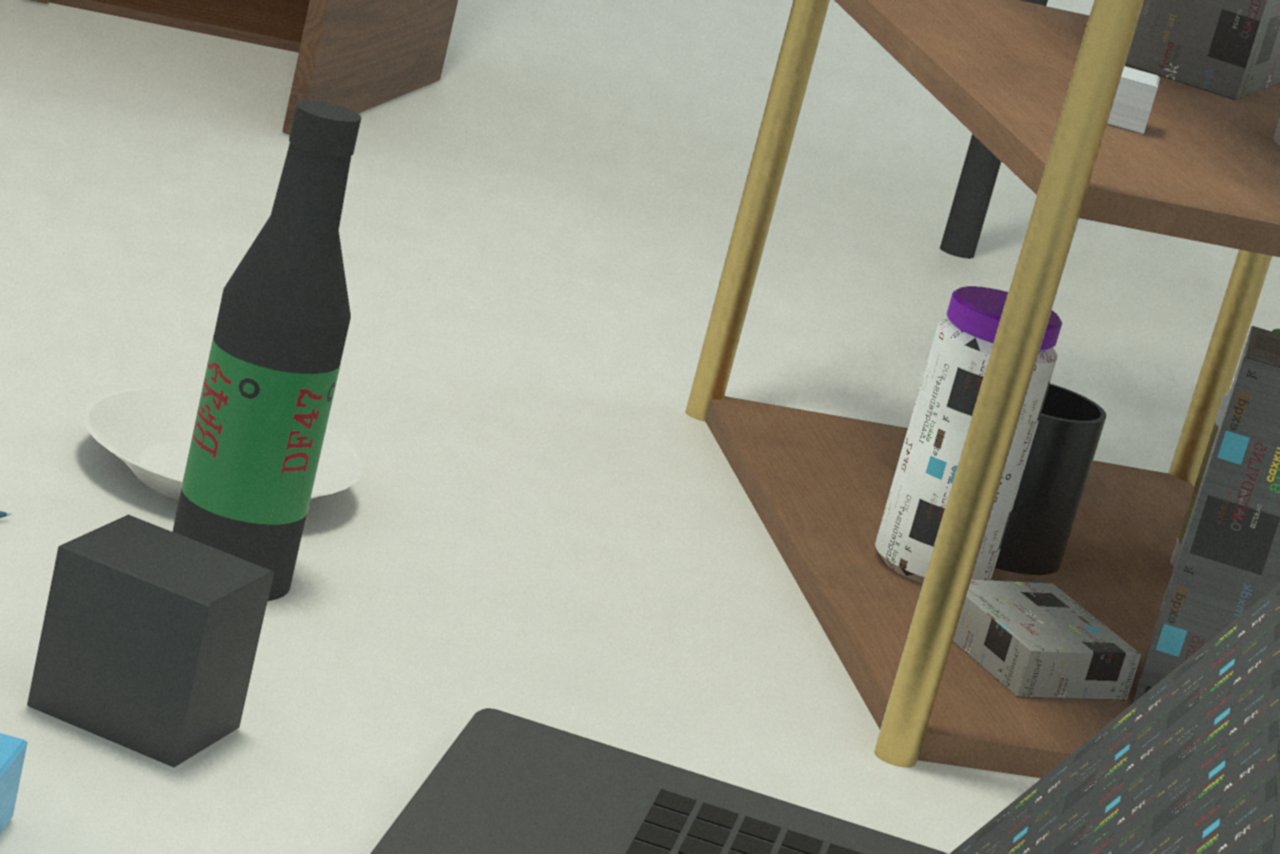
the bottle @ <275, 361> camera depth: 1.41 m
the cube @ <1133, 100> depth (from camera): 1.52 m
distance from the bottle @ <275, 361> to the spot at <422, 476>: 0.27 m
straight-line distance the spot at <129, 464> to the cube @ <1133, 100>: 0.52 m
